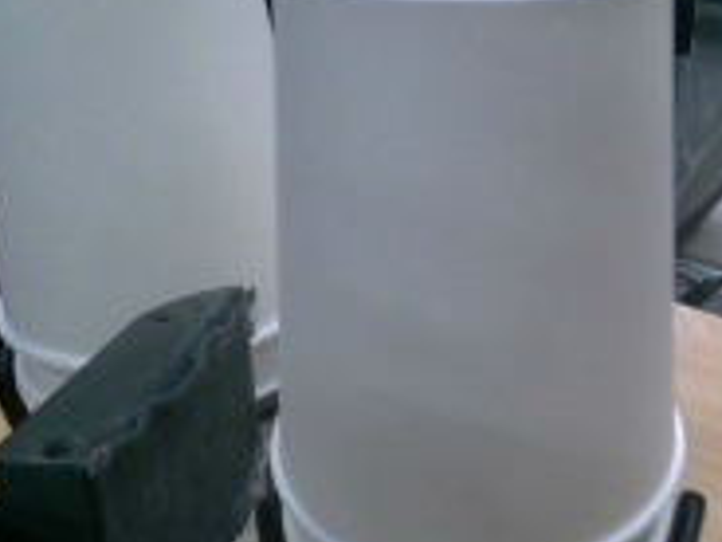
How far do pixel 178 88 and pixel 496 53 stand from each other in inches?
3.87

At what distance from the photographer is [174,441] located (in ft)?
0.265

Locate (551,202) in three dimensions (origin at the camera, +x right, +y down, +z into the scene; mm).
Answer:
(28, -10, 124)

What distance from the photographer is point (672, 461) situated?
166 millimetres

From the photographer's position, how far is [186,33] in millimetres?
191

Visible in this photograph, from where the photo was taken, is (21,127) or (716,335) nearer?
(21,127)

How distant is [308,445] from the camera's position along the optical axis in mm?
161

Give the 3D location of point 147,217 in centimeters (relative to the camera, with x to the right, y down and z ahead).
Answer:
(-4.7, -1.2, 20.3)

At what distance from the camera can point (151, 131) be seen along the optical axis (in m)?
0.196

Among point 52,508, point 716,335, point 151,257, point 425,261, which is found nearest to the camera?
point 52,508

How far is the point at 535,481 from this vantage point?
0.142 metres

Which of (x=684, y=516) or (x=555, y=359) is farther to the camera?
(x=684, y=516)

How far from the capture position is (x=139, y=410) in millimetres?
76

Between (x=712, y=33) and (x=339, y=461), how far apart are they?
1.682 meters

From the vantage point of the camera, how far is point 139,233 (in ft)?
0.669

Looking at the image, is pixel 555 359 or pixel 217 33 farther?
pixel 217 33

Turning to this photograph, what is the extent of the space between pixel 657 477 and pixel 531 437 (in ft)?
0.122

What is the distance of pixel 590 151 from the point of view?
12.3cm

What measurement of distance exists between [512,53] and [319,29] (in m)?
0.028

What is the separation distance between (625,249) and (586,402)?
27 mm

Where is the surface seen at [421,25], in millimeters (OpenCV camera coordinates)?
(9, -33, 116)

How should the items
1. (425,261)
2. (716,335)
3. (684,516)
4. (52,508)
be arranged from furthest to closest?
(716,335), (684,516), (425,261), (52,508)
